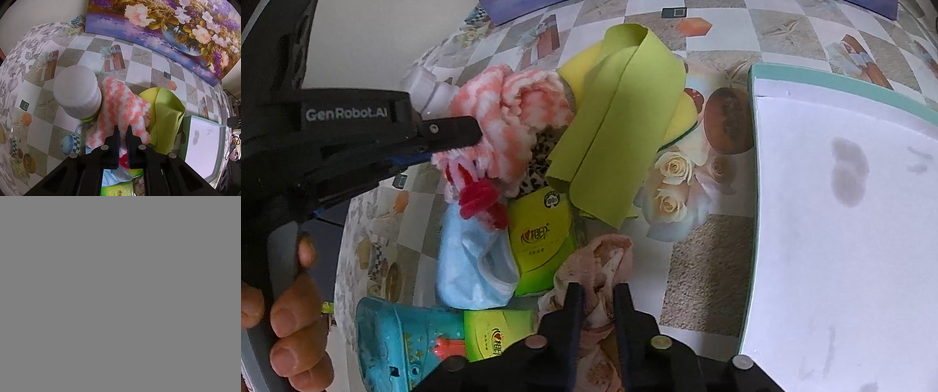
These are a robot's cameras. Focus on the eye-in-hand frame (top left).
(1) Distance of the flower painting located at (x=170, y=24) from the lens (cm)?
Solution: The flower painting located at (x=170, y=24) is at a depth of 20 centimetres.
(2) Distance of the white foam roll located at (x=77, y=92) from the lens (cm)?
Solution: The white foam roll located at (x=77, y=92) is at a depth of 9 centimetres.
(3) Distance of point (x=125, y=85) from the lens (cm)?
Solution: Point (x=125, y=85) is at a depth of 15 centimetres.
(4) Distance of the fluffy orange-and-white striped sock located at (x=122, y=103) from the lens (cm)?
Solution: The fluffy orange-and-white striped sock located at (x=122, y=103) is at a depth of 13 centimetres.
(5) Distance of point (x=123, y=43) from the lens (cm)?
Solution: Point (x=123, y=43) is at a depth of 27 centimetres.
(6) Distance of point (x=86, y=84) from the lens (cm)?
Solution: Point (x=86, y=84) is at a depth of 9 centimetres.
